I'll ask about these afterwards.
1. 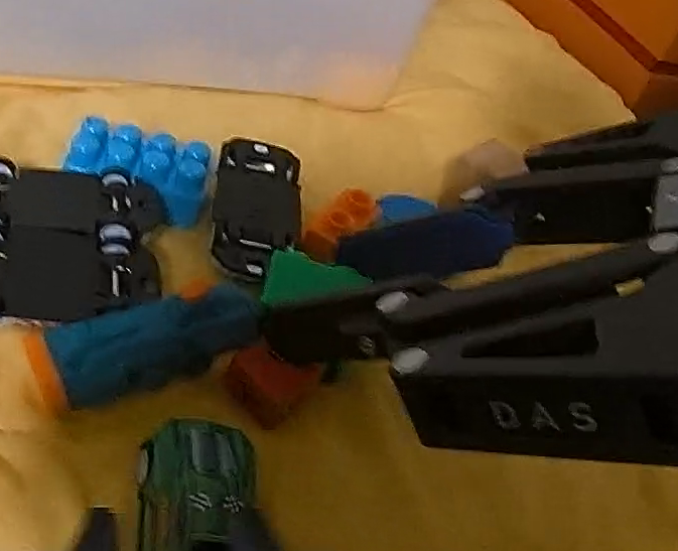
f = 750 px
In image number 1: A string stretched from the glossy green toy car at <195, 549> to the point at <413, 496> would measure nine centimetres.
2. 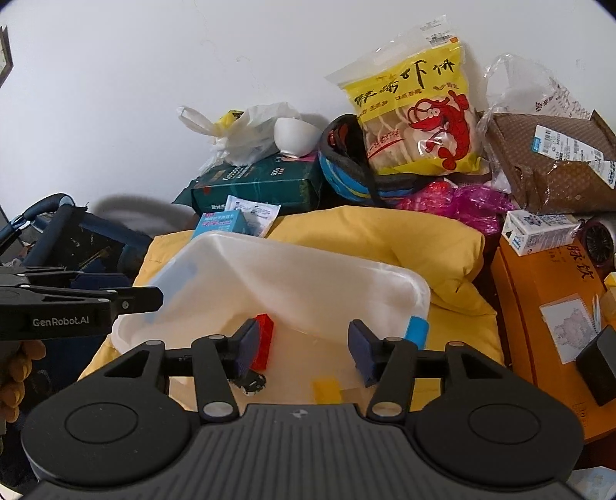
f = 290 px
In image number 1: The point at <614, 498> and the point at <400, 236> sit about twelve centimetres from each other.
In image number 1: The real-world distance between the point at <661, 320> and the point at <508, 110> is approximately twenty-nine centimetres.
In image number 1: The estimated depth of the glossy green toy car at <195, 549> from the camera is fourteen centimetres.
